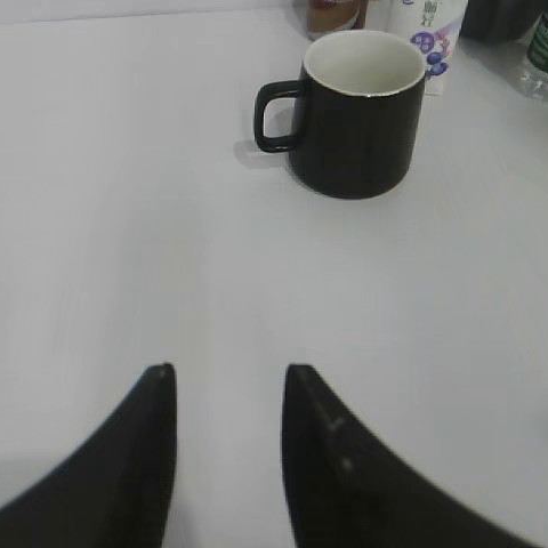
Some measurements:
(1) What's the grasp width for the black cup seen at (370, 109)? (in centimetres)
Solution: 10.8
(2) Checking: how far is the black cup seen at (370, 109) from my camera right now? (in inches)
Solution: 13.9
